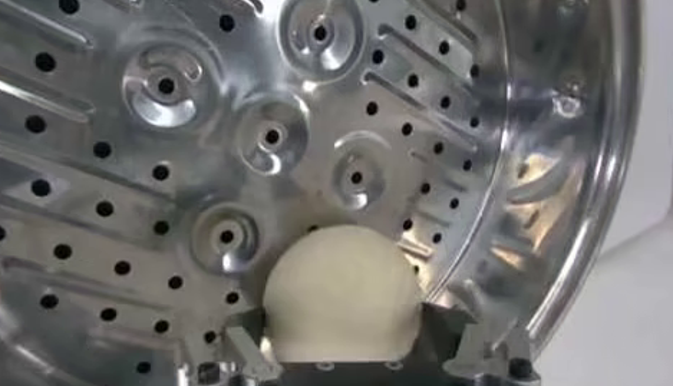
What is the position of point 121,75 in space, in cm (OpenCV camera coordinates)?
(-8.5, -4.6, 18.6)

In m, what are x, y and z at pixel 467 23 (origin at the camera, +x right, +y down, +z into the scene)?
(0.069, -0.089, 0.253)

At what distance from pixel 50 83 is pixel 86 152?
0.093ft

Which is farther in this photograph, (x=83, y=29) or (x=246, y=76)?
(x=246, y=76)

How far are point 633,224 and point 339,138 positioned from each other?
543 mm

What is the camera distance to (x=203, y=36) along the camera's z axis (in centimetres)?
19.6

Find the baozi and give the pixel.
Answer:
(340, 293)

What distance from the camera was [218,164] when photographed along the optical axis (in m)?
0.213

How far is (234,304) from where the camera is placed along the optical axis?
0.797 ft

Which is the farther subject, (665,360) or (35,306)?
(665,360)

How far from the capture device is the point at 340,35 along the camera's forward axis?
22.3 cm

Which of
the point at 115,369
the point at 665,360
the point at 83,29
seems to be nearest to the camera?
the point at 83,29

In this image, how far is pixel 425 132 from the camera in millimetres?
260

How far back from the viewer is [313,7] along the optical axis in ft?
0.703

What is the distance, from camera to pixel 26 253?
186mm

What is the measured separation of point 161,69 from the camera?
19.2 centimetres

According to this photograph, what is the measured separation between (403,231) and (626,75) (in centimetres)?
13.0

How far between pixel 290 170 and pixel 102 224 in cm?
8.7

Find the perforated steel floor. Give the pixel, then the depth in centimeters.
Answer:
[152, 152], 19.9 centimeters
